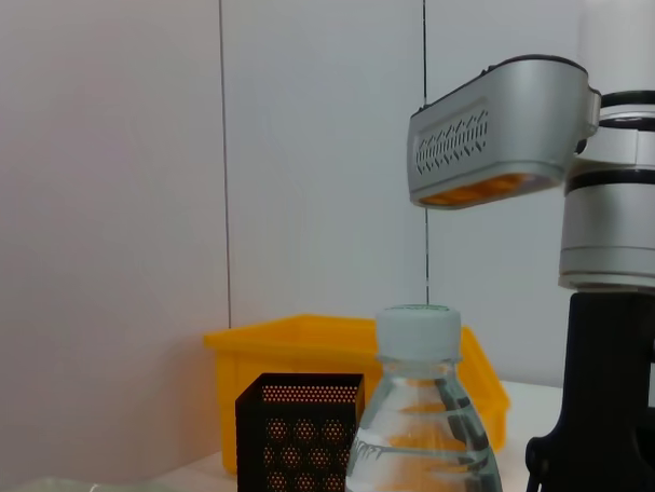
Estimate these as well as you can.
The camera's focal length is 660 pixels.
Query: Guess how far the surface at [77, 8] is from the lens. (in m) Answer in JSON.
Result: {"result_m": 0.491}
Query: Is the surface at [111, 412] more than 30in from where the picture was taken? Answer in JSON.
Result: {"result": false}
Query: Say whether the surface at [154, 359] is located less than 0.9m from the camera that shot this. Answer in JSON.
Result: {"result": true}
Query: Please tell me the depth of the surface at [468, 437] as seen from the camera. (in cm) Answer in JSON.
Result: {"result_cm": 23.8}
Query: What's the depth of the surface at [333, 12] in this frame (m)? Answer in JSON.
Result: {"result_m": 0.780}
